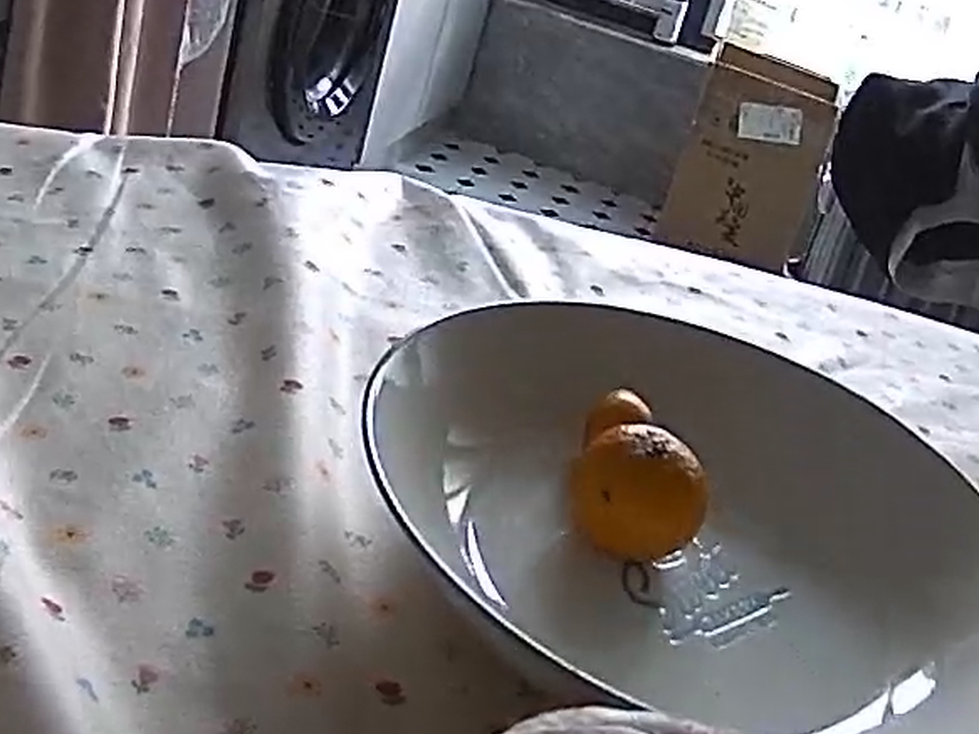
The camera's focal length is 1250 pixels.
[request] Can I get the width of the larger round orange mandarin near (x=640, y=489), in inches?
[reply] About 1.6in across.
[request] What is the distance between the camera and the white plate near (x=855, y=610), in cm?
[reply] About 37.6cm.
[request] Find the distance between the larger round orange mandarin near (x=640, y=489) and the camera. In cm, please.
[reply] The depth is 35.7cm.
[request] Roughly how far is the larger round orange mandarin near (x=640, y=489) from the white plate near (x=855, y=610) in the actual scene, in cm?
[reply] About 8.4cm.
